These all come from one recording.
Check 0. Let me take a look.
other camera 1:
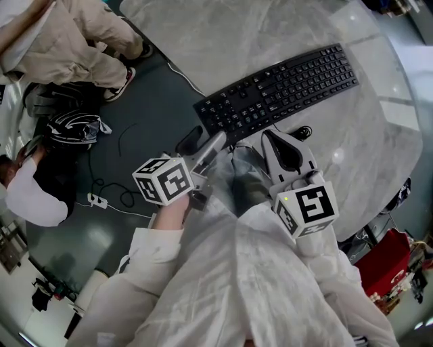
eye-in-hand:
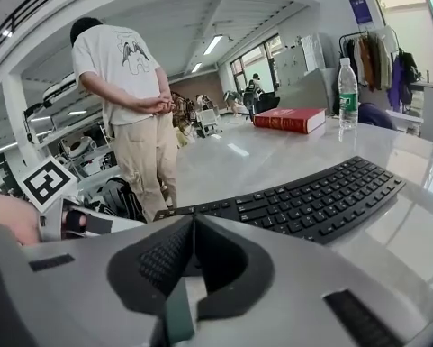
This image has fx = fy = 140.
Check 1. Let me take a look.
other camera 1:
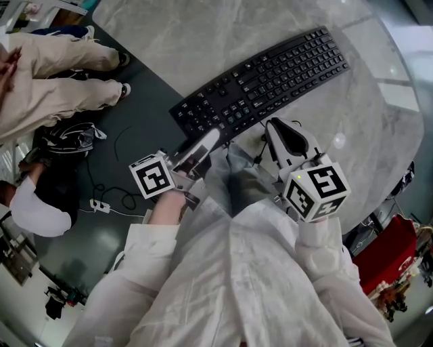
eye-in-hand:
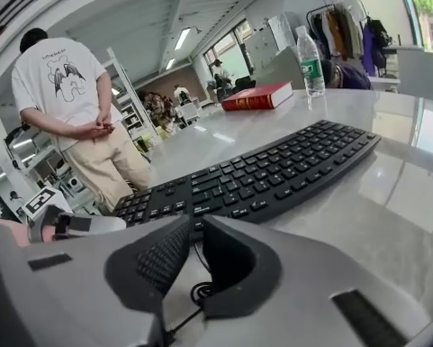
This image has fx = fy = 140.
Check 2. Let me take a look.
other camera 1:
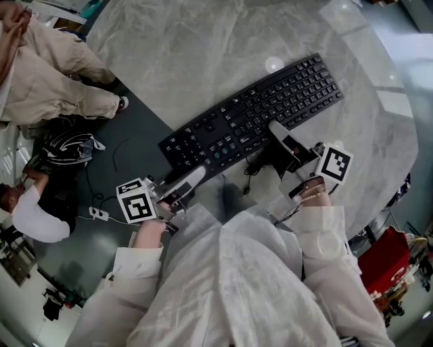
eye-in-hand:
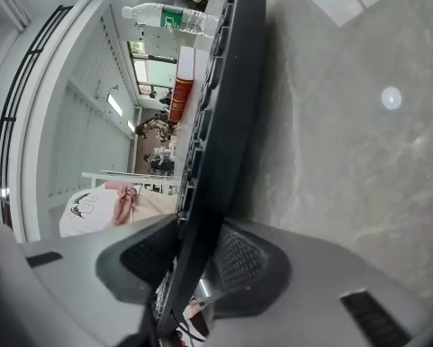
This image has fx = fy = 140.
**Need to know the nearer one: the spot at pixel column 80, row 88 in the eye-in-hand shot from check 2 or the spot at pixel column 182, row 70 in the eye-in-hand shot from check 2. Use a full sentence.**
The nearer one is the spot at pixel column 182, row 70 in the eye-in-hand shot from check 2.

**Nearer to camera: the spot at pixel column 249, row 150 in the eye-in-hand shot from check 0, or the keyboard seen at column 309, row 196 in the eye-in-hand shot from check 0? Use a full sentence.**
The closer one is the keyboard seen at column 309, row 196 in the eye-in-hand shot from check 0.

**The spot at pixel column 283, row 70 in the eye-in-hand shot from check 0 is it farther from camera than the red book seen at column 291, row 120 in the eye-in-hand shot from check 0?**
Yep.

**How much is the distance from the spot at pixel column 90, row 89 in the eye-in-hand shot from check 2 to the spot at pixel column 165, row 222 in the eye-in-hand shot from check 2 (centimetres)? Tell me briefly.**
The distance is about 323.1 centimeters.

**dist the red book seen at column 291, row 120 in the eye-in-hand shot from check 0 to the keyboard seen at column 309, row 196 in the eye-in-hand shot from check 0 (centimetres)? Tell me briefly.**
Looks like 35.1 centimeters.

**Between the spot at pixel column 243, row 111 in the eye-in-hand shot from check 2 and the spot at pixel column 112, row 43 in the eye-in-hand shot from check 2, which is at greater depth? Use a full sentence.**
The spot at pixel column 112, row 43 in the eye-in-hand shot from check 2 lies farther out.

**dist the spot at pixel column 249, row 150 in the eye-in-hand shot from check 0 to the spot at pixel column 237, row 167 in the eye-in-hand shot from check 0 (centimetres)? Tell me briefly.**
About 10.6 centimeters, straight-line.

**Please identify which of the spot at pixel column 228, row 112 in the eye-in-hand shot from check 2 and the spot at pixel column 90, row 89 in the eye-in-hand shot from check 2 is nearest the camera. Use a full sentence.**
It looks like the spot at pixel column 228, row 112 in the eye-in-hand shot from check 2 is nearer.

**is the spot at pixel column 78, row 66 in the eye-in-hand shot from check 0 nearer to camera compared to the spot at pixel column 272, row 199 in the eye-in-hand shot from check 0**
Nope.

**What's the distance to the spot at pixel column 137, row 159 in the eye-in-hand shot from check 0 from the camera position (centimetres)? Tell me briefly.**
About 63.4 centimeters from the camera.

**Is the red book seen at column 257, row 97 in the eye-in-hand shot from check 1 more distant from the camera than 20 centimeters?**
Yep.

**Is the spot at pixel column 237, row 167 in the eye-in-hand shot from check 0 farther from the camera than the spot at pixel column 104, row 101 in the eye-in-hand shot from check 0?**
Nope.

